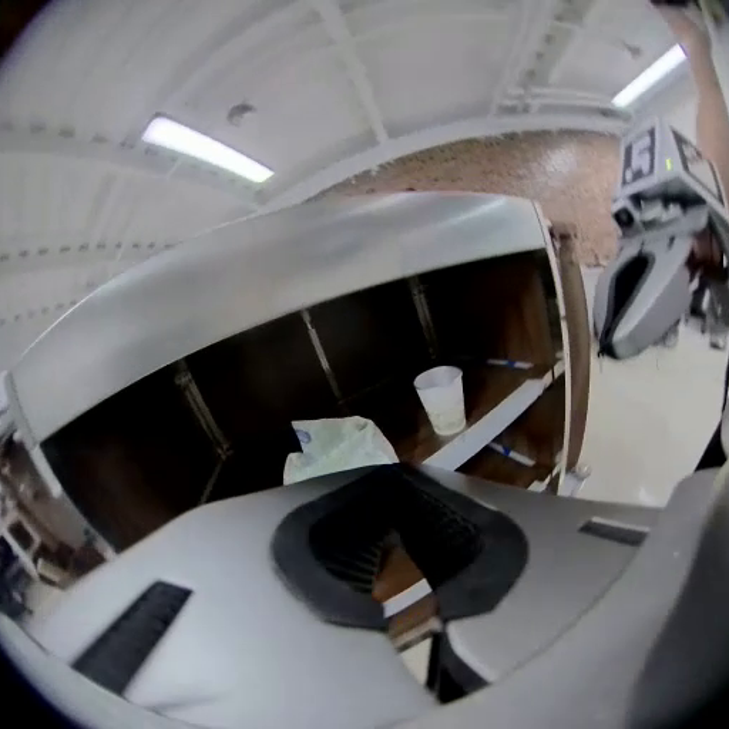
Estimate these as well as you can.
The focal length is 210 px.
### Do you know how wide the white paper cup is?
~5.7 centimeters

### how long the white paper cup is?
~10.1 centimeters

